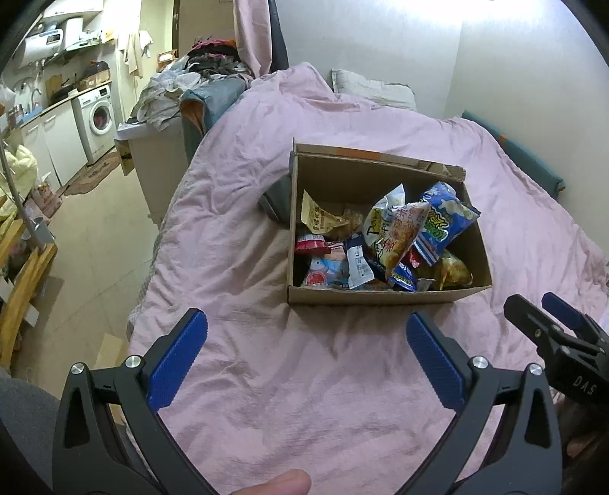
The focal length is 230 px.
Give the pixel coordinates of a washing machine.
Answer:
(97, 114)

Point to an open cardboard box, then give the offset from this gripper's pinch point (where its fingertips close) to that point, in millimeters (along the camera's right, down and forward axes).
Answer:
(385,296), offset (88, 23, 116)

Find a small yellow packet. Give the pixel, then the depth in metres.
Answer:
(320, 219), 0.335 metres

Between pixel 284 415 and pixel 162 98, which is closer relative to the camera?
pixel 284 415

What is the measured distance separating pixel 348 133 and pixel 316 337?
2.469 feet

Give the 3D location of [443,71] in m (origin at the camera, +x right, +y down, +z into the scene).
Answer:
(1.079, -1.359, 1.218)

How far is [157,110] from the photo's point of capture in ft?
1.931

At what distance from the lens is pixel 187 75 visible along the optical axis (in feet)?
2.047

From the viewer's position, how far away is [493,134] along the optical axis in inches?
36.85

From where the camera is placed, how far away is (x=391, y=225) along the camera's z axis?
0.261 metres

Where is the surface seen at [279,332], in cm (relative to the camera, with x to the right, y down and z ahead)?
(-3.2, 10.6, 26.8)

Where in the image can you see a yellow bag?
[453,270]

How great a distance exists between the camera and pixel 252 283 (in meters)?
0.319

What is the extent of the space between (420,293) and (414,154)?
0.613m

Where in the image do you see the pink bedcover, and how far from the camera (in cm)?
(305, 381), 22.9 cm

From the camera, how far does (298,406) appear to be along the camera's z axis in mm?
207

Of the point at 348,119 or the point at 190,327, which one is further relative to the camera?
the point at 348,119

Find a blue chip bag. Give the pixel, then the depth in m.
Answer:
[443, 223], 0.274 m

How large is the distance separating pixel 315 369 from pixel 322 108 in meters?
0.992

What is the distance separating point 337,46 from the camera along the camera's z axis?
116.7 centimetres

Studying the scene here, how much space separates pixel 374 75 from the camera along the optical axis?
1319mm

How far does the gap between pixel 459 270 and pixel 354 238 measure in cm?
17.1

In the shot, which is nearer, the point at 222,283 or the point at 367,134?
the point at 222,283
